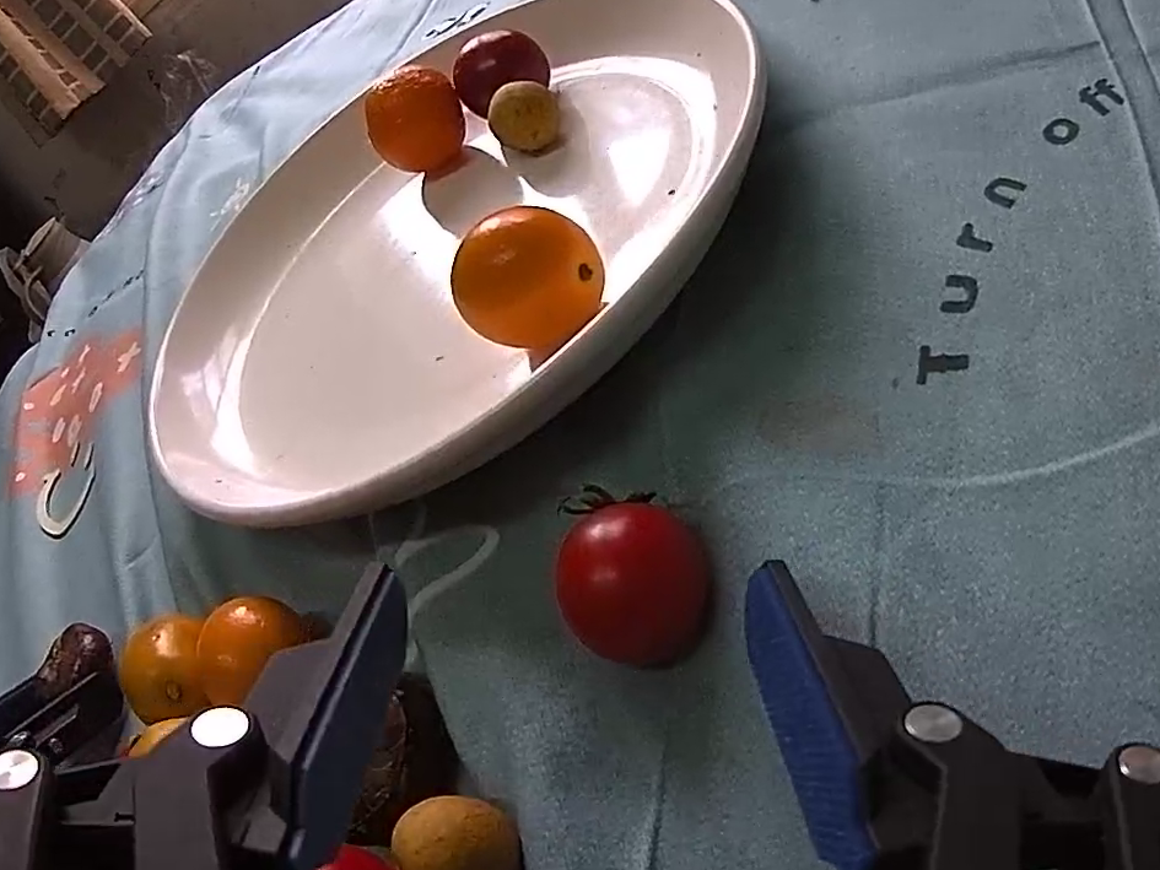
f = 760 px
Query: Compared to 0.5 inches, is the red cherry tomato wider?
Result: yes
